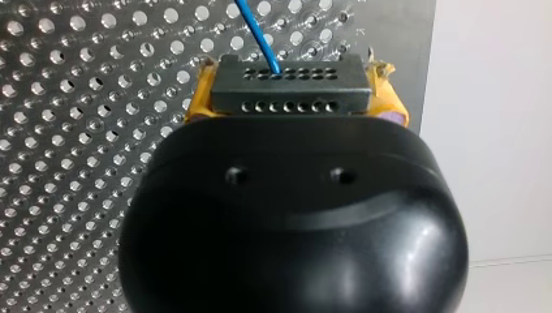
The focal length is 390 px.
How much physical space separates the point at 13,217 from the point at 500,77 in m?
0.562

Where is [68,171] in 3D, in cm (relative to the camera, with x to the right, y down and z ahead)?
(-15.2, 0.8, 28.8)

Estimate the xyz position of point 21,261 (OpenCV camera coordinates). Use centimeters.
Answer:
(-20.5, 8.1, 31.6)

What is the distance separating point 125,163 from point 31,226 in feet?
0.307

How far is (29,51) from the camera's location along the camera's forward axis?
25.6 cm

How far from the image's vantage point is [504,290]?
0.584m

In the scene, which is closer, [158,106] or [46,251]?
[158,106]

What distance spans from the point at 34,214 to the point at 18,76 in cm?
10.6

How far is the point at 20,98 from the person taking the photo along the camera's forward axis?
26.7 centimetres

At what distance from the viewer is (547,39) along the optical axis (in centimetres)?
50.7

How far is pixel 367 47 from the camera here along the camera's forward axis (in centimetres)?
26.7

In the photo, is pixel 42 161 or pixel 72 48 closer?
pixel 72 48

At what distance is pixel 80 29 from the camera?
0.253 metres

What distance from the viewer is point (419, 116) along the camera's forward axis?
29.0 centimetres

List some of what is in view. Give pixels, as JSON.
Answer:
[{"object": "black connector", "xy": [290, 82]}, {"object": "blue cable", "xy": [255, 31]}]

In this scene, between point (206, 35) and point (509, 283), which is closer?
point (206, 35)

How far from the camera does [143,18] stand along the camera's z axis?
252 millimetres

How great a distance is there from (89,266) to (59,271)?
0.025m
